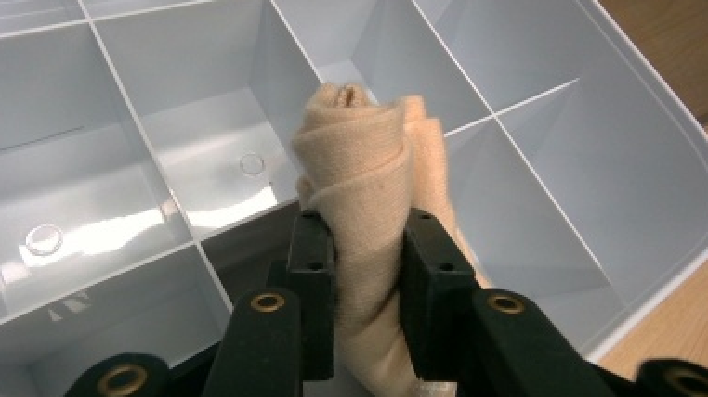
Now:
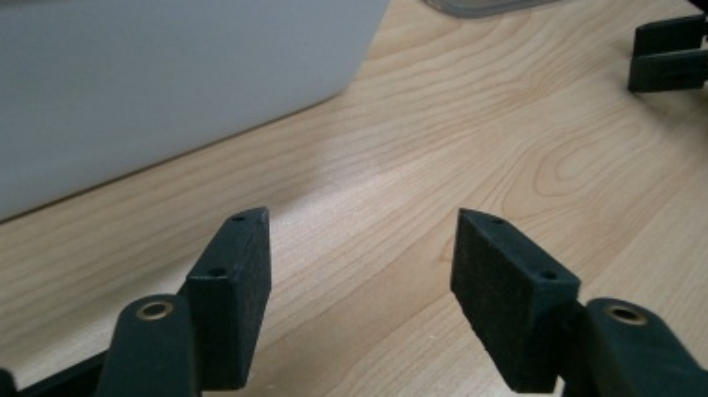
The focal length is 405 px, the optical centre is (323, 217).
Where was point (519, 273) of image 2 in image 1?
on the gripper
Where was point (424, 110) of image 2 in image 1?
hidden
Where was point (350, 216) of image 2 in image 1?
out of view
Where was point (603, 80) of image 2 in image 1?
out of view
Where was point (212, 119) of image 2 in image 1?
hidden
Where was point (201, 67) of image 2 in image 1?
hidden
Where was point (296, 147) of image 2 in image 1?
hidden
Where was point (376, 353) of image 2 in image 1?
out of view
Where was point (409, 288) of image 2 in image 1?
out of view
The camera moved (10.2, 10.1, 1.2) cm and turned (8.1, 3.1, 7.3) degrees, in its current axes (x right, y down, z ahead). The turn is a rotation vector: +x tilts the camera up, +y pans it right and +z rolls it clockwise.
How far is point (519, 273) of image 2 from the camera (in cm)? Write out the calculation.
In image 1: it moves with the camera, so can't triangulate
Depth by eye ~ 7.3 cm
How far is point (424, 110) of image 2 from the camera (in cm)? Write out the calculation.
In image 1: hidden, so can't triangulate
Depth by eye ~ 21.4 cm
